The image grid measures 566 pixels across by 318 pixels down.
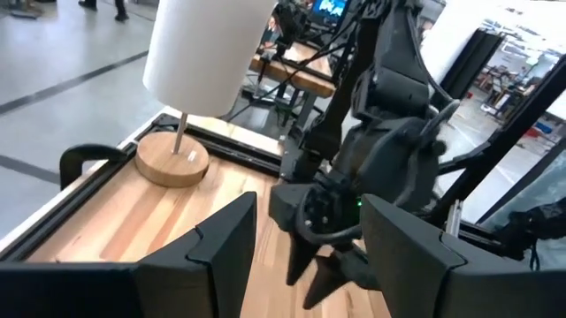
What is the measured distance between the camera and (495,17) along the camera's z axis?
4.055 m

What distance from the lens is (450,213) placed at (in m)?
0.688

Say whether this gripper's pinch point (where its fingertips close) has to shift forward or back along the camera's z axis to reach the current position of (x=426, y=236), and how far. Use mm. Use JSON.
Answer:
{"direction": "back", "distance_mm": 39}

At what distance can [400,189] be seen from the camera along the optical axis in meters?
0.232

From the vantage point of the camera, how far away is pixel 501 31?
410.5cm

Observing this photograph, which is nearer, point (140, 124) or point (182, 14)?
point (182, 14)

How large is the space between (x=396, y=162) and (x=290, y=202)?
0.331ft

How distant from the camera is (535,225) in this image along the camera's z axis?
2.360ft

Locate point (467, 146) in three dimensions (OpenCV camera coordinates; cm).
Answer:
(228.6, -18.9, 355.9)

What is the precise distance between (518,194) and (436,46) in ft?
9.685

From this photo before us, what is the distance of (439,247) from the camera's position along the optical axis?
0.065 meters

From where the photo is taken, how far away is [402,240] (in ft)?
0.244

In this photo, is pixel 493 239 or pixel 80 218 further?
pixel 493 239

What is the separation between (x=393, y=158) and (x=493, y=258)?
17.3 centimetres

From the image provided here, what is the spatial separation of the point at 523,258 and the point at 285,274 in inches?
27.39

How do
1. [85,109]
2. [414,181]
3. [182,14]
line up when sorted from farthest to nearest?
[85,109] → [182,14] → [414,181]

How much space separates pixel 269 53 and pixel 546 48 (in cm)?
463.3

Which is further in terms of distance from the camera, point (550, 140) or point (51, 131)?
point (550, 140)

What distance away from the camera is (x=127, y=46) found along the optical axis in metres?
3.224

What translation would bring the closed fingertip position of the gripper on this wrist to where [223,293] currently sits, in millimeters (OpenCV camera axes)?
(-25, 13, -41)

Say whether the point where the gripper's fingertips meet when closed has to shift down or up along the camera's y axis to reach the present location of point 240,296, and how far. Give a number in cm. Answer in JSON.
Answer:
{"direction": "down", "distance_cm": 2.2}

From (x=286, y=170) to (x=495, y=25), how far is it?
4976 mm

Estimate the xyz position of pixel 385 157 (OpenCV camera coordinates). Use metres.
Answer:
(0.080, -0.003, 0.227)

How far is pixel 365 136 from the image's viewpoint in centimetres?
26.6

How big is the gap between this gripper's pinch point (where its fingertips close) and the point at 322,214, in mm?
176

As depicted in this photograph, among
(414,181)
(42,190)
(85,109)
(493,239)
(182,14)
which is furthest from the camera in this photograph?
(85,109)

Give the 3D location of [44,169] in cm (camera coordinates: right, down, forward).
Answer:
(-128.6, 4.2, 151.7)
